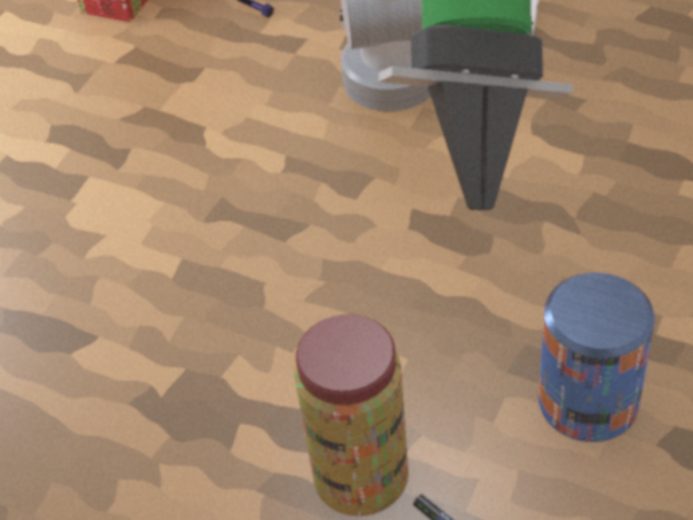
(1) camera to the can at [594, 355] distance pls
Solution: 78.9 cm
(2) If I'm looking through this camera, how far away is the jar at [353, 413]?
Solution: 74.6 cm
(3) How far is pixel [507, 129] from where the picture was taken?
Solution: 73.0 cm
(4) camera to the battery at [441, 519] distance pls
Solution: 82.7 cm
(5) I'd like to know which is nearer the camera: pixel [63, 465] or pixel [357, 374].
Solution: pixel [357, 374]
(6) I want to know how far the battery at [441, 519] is from the jar at [353, 413].
Solution: 13.1 cm
